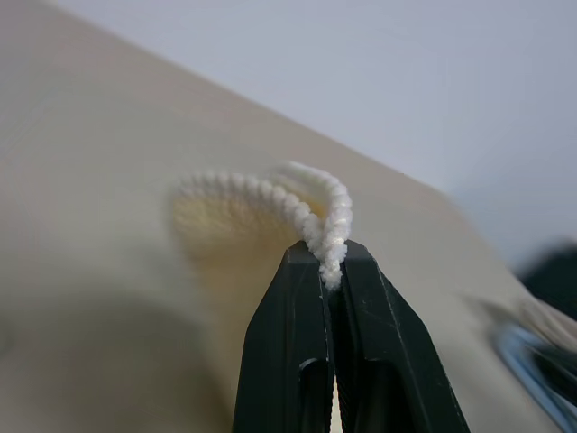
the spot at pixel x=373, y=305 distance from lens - 6.6 cm
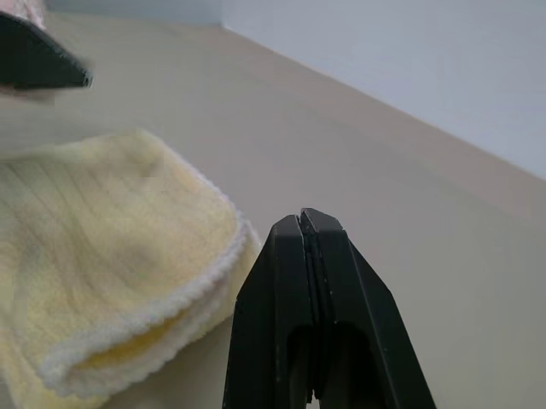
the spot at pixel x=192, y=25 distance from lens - 82.6 cm
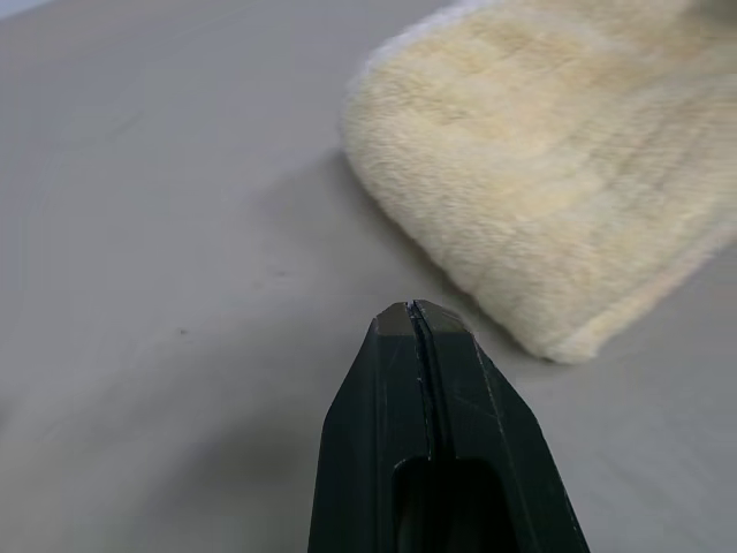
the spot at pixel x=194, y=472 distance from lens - 12.0 cm
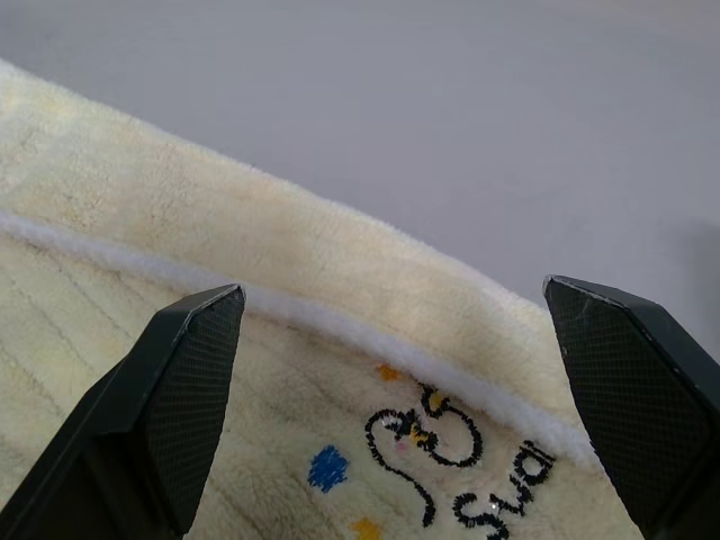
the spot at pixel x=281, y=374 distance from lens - 12.0 cm
